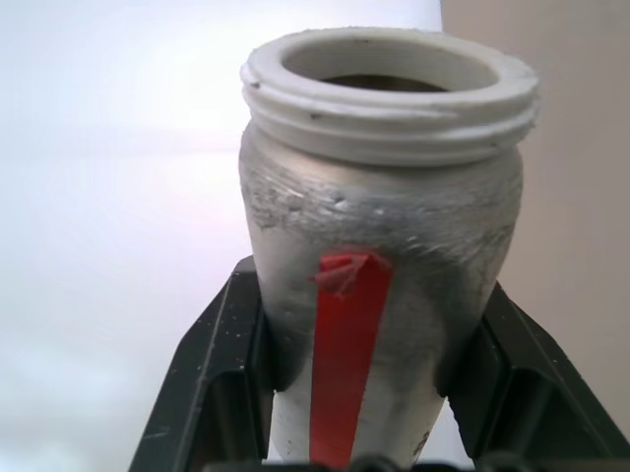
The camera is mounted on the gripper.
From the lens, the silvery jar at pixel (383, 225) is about 53 millimeters away.
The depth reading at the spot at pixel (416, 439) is 85 millimeters.
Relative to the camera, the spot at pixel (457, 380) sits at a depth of 76 millimeters.
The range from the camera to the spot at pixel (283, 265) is 59 millimeters.
